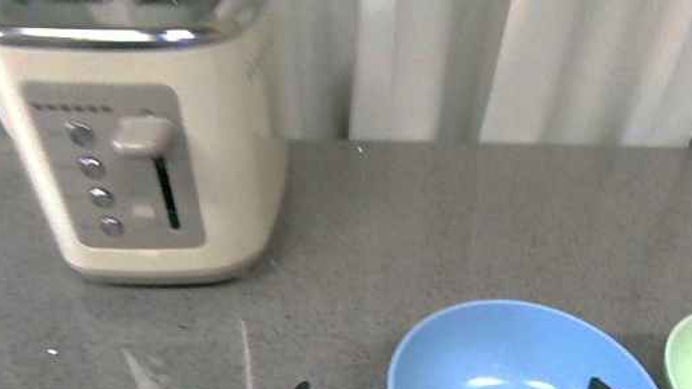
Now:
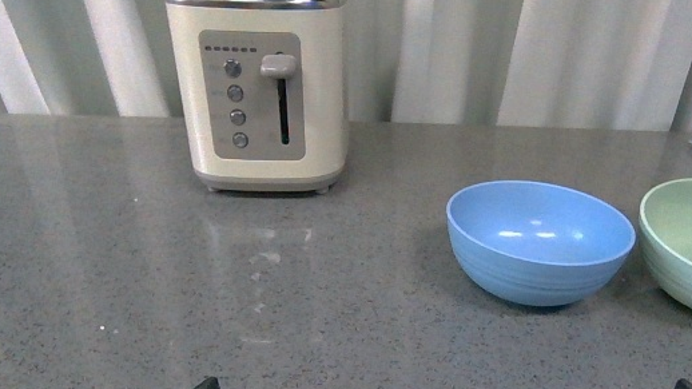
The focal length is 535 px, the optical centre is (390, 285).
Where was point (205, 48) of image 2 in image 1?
[34, 107]
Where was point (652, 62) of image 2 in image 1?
[674, 64]
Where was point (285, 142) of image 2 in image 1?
[175, 227]
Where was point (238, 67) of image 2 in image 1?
[89, 133]
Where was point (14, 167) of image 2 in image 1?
out of view
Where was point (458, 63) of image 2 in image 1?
[431, 67]
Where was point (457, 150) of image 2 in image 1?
[427, 186]
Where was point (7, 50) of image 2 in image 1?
out of view
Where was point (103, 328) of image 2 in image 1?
out of view
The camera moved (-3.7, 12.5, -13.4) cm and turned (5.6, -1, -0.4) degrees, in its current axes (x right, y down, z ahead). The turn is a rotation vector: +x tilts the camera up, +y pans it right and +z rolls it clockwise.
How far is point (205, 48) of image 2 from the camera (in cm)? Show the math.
Match in image 1: (34, 107)
Lens distortion: small
Corrected for the turn = (34, 107) rotated by (-5.6, 1, 0.4) degrees = (58, 163)
Shift in x = 58 - 205 = -147 px
Pixels from centre = 58 - 390 = -332 px
Depth = (focal length × move right - pixels from centre × move ahead) / shift = (535 × (-3.7) - (-332) × (-13.4)) / (-147) = (-1979.5 - 4448.8) / (-147) = -6428.3 / (-147) = 43.7 cm
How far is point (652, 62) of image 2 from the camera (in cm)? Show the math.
Match in image 1: (674, 64)
Lens distortion: small
Corrected for the turn = (674, 64) rotated by (-5.6, 1, 0.4) degrees = (677, 123)
Shift in y = 123 - 62 = 61 px
Pixels from centre = 123 - 285 = -162 px
Depth = (focal length × move down - pixels from centre × move ahead) / shift = (535 × 12.5 - (-162) × (-13.4)) / 61 = (6687.5 - 2170.8) / 61 = 4516.7 / 61 = 74.0 cm
